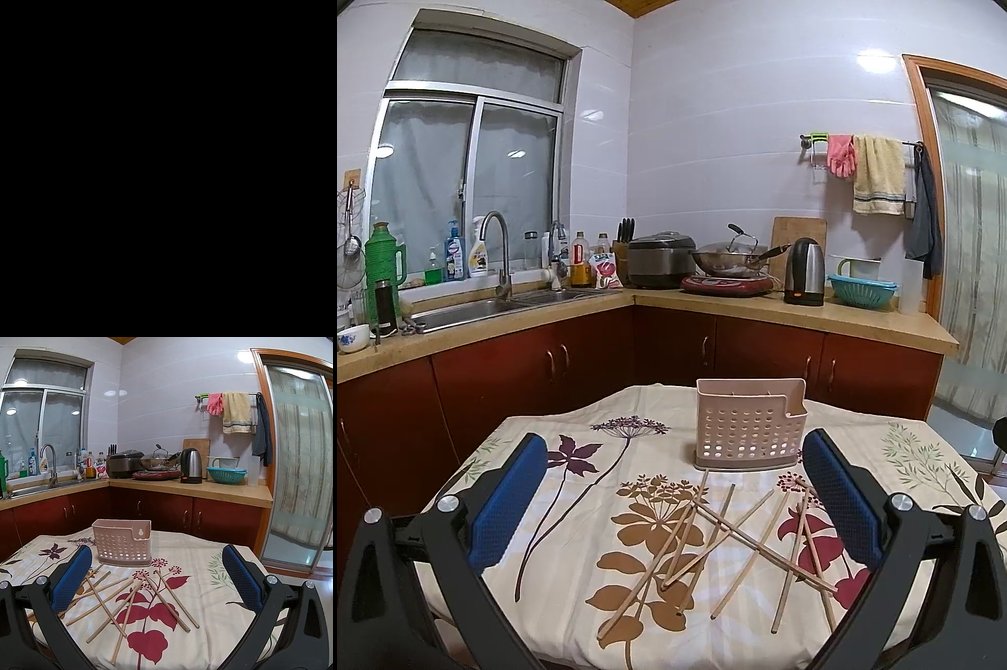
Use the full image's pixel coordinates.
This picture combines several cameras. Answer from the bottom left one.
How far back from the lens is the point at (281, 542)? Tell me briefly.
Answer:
About 128.3cm from the camera.
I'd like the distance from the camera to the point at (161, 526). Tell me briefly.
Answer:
Roughly 100.7cm.
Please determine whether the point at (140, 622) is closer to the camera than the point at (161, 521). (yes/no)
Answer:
Yes
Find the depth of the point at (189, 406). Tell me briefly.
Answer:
Approximately 126.8cm.
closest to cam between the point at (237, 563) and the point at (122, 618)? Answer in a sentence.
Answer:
The point at (237, 563) is the nearer one.
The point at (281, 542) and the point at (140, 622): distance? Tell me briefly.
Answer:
Estimated: 159.9cm.
